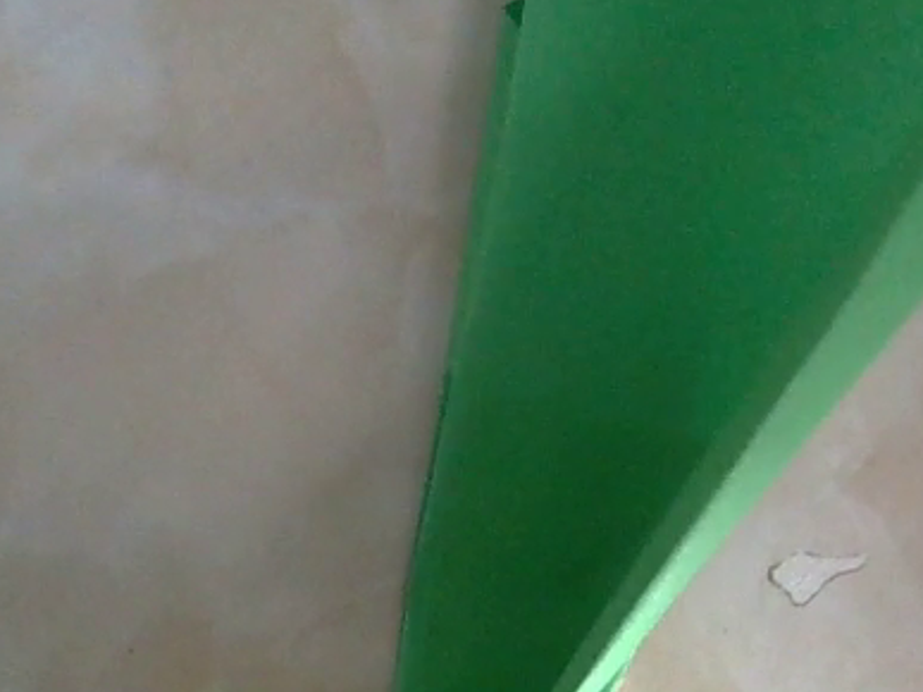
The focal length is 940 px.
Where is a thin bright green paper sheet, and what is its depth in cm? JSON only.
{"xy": [764, 108], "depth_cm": 10.6}
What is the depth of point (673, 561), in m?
0.104
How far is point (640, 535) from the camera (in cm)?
10.2
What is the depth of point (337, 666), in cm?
9.7
